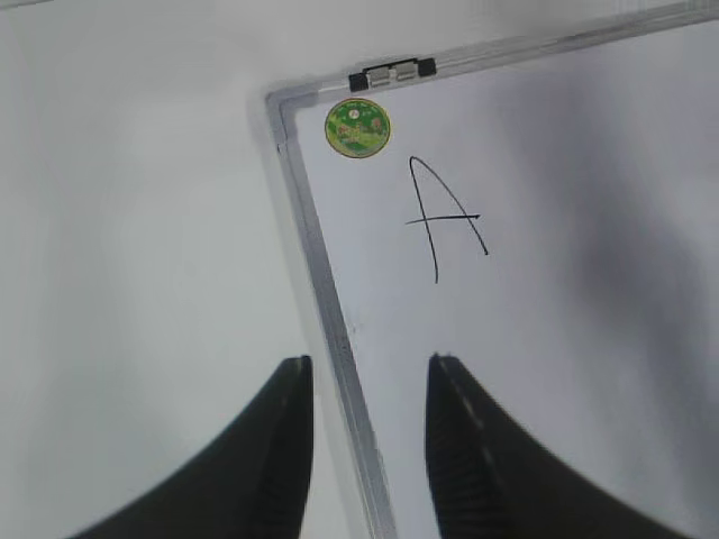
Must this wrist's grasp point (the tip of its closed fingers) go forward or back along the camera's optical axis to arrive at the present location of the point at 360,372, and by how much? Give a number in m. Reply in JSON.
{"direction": "forward", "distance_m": 0.313}

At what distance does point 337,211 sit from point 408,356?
131mm

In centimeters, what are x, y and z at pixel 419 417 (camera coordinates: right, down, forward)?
(4.6, 12.9, 42.9)

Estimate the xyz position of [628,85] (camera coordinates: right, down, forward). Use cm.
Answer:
(24.1, -14.8, 50.0)

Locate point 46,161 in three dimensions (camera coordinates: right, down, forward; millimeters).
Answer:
(-257, -74, 457)

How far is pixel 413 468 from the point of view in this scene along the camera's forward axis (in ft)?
1.380

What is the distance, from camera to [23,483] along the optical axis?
15.94 inches

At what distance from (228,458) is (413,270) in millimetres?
380

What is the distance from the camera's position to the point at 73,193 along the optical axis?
0.453 m

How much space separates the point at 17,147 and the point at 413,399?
15.01 inches

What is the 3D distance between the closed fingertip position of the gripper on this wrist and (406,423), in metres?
0.325

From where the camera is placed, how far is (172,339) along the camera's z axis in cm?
43.3

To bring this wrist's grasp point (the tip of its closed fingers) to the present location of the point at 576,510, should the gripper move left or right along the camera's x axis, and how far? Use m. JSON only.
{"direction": "right", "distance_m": 0.024}

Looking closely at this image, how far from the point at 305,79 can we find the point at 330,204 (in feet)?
0.385

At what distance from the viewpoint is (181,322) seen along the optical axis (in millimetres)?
437

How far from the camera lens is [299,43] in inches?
19.41

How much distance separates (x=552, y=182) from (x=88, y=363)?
15.86 inches

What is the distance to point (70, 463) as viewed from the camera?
16.14 inches

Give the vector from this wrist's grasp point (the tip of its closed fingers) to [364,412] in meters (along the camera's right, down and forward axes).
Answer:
(0.002, 0.093, 0.307)

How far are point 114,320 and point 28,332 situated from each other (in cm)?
6.3

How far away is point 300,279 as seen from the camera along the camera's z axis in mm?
450

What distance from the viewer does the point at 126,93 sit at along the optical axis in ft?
1.554
